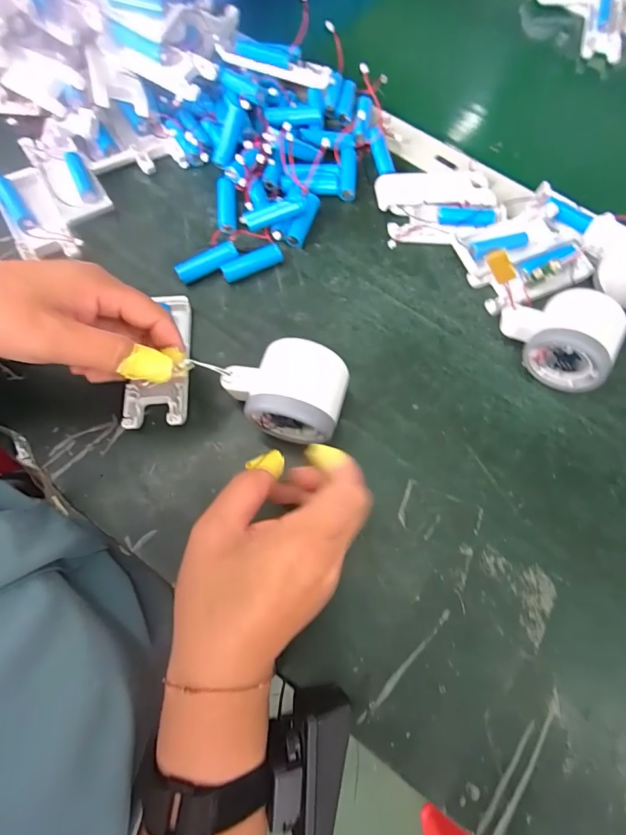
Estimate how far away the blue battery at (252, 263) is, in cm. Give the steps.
Endpoints: (223, 275), (281, 250)
True span ≈ 5.3 cm
Span in pixels = sqrt((281 - 223)^2 + (275 - 250)^2) = 63 px
Focal length ≈ 420 px
Distance from the camera = focal length * true span / span in pixels = 420 * 5.3 / 63 = 35.3 cm
